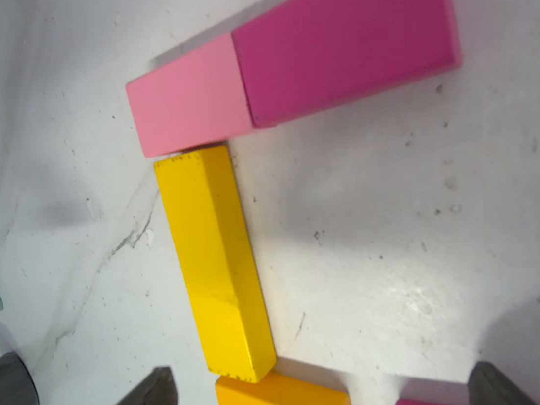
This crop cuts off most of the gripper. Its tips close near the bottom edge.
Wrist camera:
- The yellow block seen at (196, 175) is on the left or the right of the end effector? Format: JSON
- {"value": "left"}
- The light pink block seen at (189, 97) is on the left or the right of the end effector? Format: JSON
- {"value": "left"}
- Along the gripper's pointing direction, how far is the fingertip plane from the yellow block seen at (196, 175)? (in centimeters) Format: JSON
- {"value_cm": 5.1}
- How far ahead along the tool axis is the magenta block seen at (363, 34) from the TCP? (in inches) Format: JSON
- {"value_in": 1.1}
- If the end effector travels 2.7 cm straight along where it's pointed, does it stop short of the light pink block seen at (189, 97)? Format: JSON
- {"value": true}
